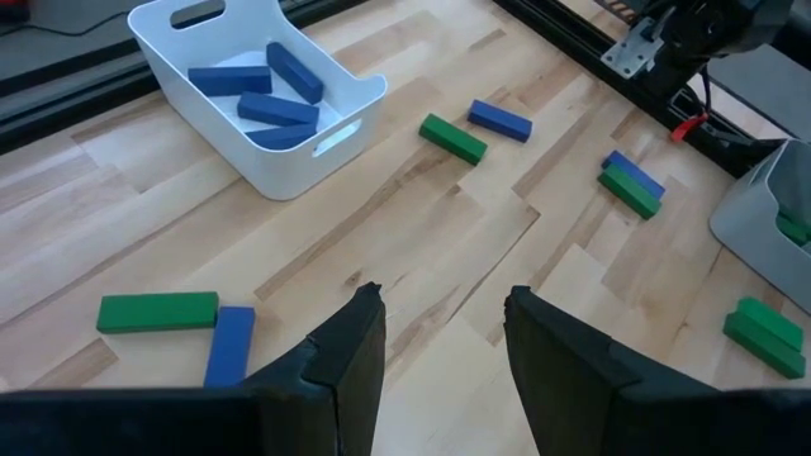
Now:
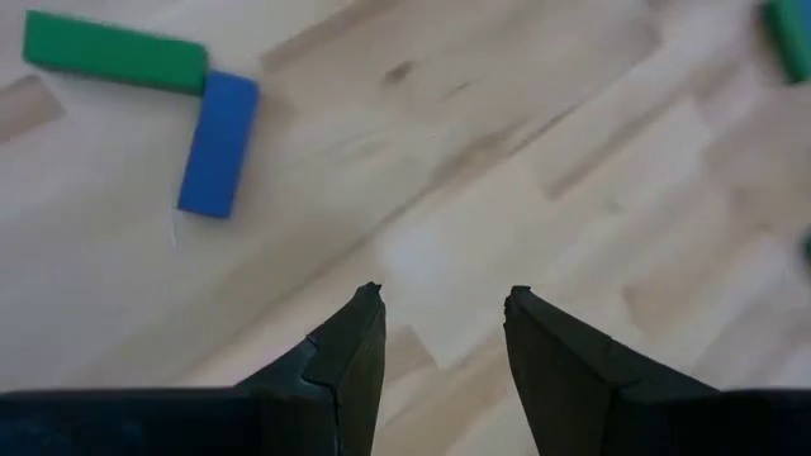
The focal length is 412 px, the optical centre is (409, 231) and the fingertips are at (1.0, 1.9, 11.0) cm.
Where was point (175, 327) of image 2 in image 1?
out of view
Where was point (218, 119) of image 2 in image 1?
[228, 338]
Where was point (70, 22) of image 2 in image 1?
[128, 297]
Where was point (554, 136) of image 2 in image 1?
[481, 296]
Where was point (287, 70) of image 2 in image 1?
[273, 295]
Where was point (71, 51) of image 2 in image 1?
[128, 316]
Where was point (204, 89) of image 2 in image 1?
[216, 321]
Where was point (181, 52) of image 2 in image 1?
[202, 299]
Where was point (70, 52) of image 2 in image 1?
[127, 317]
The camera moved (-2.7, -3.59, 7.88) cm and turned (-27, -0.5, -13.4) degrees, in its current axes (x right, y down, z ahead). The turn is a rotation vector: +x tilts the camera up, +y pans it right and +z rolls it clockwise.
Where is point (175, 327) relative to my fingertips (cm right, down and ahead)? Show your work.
Match in image 1: out of view, so can't triangulate
Depth by eye ≈ 22.0 cm
Right of the camera = (x - centre x) · depth / focal length = (175 - 409) · 22.0 / 412 = -12.5 cm
Down from the camera = (y - centre y) · depth / focal length = (327 - 231) · 22.0 / 412 = 5.1 cm
From the fingertips = (right, down, depth) - fingertips = (-12.5, 5.1, 22.0) - (1.0, 1.9, 11.0) = (-13.5, 3.2, 11.0) cm
Between the fingers? no
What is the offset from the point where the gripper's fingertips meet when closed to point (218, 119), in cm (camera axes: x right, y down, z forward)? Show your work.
Match in image 1: (228, 338)
Lens distortion: small, but the shift is too small to rely on once the turn is undone
Depth by eye ≈ 21.1 cm
Right of the camera = (x - centre x) · depth / focal length = (218 - 409) · 21.1 / 412 = -9.8 cm
Down from the camera = (y - centre y) · depth / focal length = (119 - 231) · 21.1 / 412 = -5.7 cm
From the fingertips = (right, down, depth) - fingertips = (-9.8, -5.7, 21.1) - (1.0, 1.9, 11.0) = (-10.8, -7.6, 10.1) cm
Between the fingers? no
